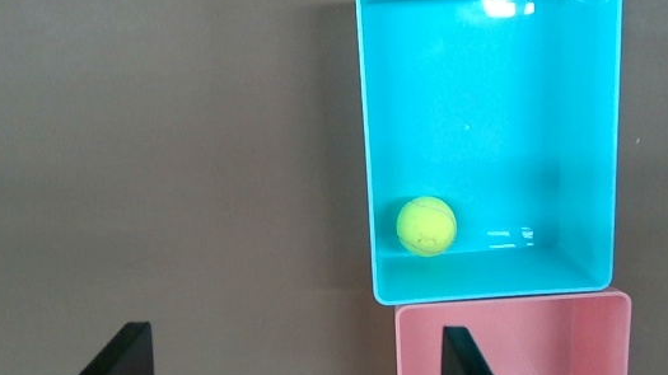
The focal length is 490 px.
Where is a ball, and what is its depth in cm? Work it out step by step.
Location: (426, 225)
Edges: (396, 226), (456, 226)
Apparent span = 456 − 396 = 60 px
True span ≈ 6.4 cm
Distance = focal length × true span ÷ apparent span = 490 × 6.4 ÷ 60 = 52.3 cm
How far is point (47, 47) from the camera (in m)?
0.552
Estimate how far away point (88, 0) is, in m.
0.543
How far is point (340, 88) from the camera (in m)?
0.559
